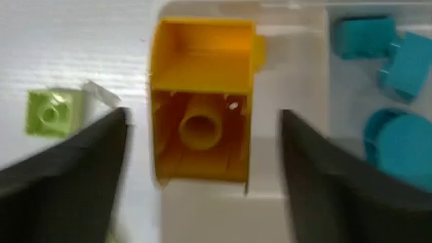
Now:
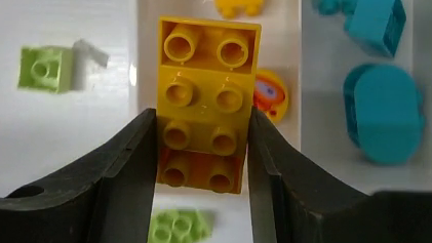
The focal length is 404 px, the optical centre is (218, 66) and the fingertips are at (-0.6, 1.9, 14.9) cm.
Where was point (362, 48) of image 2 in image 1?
[385, 94]
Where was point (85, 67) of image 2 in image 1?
[95, 110]
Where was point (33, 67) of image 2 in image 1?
[41, 113]
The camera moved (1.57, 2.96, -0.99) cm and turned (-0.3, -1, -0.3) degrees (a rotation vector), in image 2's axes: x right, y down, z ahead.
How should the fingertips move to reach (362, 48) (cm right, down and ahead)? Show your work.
Same point in image 1: (385, 94)
Lens distortion: small
Without the rotation = (385, 94) rotated by (0.3, 1, 0.3) degrees = (393, 93)
Disparity in y = 93 − 48 = 45 px
Pixels from centre = 93 − 66 = 27 px
Depth = (focal length × move down − pixels from centre × move ahead) / disparity = (404 × 2.96 − 27 × (-0.99)) / 45 = (1195.84 − (-26.73)) / 45 = 1222.57 / 45 = 27.2 cm
Right of the camera = (x − centre x) × depth / focal length = (362 − 218) × 27.2 / 404 = 9.7 cm
Down from the camera = (y − centre y) × depth / focal length = (48 − 66) × 27.2 / 404 = -1.2 cm
From the fingertips = (right, down, depth) − fingertips = (9.7, -1.2, 27.2) − (-0.6, 1.9, 14.9) = (10.3, -3.1, 12.3) cm
Between the fingers? no
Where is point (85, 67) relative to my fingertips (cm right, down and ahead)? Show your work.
Same point in image 1: (95, 110)
Lens distortion: small
Without the rotation = (95, 110) rotated by (0.3, 1, 0.3) degrees = (103, 107)
Disparity in y = 107 − 67 = 40 px
Pixels from centre = 107 − 66 = 41 px
Depth = (focal length × move down − pixels from centre × move ahead) / disparity = (404 × 2.96 − 41 × (-0.99)) / 40 = (1195.84 − (-40.59)) / 40 = 1236.43 / 40 = 30.9 cm
Right of the camera = (x − centre x) × depth / focal length = (85 − 218) × 30.9 / 404 = -10.2 cm
Down from the camera = (y − centre y) × depth / focal length = (67 − 66) × 30.9 / 404 = 0.1 cm
From the fingertips = (right, down, depth) − fingertips = (-10.2, 0.1, 30.9) − (-0.6, 1.9, 14.9) = (-9.6, -1.8, 16.0) cm
Between the fingers? no
